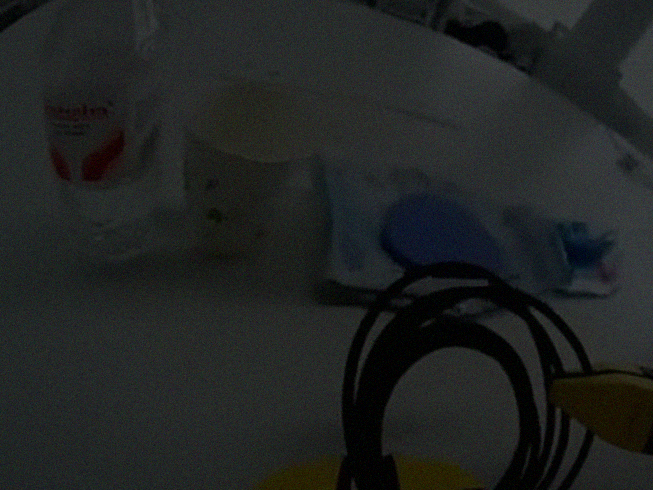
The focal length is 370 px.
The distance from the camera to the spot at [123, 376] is 0.16 meters.
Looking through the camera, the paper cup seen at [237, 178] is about 0.17 meters away.
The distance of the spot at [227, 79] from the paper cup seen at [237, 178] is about 0.26 meters.
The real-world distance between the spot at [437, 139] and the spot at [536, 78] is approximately 1.06 meters.
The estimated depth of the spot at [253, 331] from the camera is 0.19 meters.
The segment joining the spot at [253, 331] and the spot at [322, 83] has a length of 0.32 meters.
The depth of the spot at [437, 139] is 0.40 meters.
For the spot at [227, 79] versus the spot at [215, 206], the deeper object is the spot at [227, 79].
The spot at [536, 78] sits 1.10 meters from the camera.
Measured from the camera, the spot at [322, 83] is 0.41 meters away.
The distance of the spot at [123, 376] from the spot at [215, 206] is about 0.10 meters.
